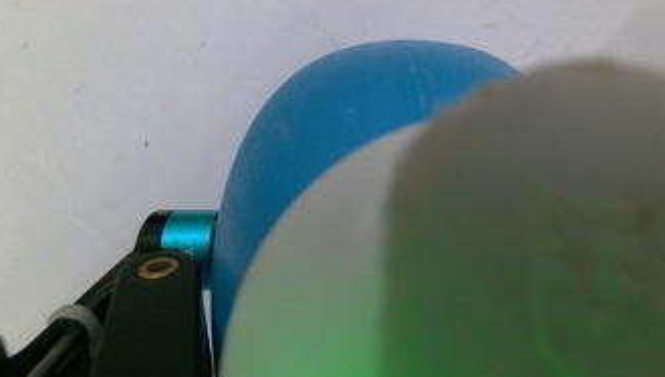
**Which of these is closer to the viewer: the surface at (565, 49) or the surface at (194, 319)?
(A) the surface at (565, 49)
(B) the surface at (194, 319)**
(B)

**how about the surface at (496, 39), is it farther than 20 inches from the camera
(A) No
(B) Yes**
(A)

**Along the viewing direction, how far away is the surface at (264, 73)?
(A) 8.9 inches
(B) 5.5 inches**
(A)

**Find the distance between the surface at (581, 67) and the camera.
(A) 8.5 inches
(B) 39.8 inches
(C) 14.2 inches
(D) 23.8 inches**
(A)

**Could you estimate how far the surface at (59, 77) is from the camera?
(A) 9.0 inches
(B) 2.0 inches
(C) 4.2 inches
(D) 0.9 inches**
(A)

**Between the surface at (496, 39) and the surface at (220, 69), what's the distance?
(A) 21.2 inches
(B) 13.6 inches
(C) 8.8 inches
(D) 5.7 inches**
(D)

